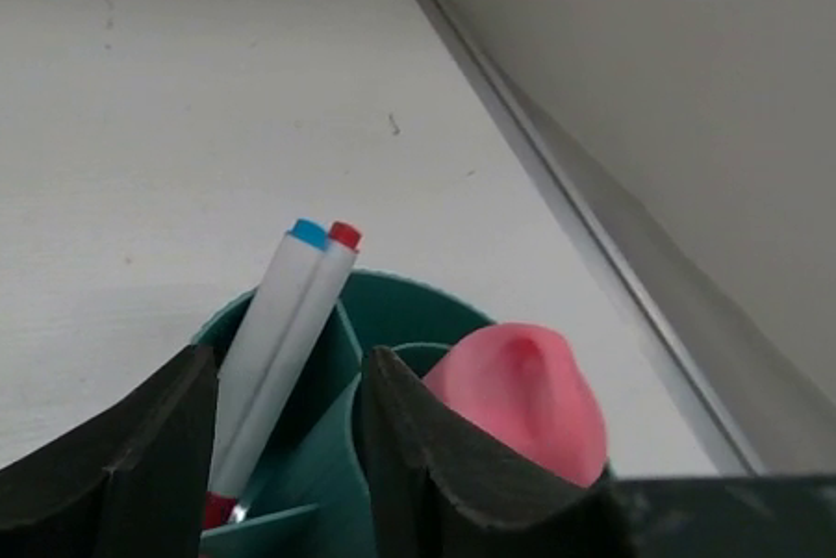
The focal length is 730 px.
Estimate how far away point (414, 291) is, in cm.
25.2
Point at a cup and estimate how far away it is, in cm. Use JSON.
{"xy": [430, 310], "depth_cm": 25.7}
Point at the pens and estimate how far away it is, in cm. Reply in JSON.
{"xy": [277, 330], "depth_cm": 21.6}
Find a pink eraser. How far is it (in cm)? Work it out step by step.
Location: (518, 401)
Opposite edges: (458, 342), (607, 437)
Span in the image = √((607 − 458)² + (437 − 342)²) = 177 px
Real span ≈ 3.7 cm
Distance = focal length × real span ÷ span in the image = 730 × 3.7 ÷ 177 = 15.3 cm
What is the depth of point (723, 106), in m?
0.466
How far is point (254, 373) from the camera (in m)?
0.216
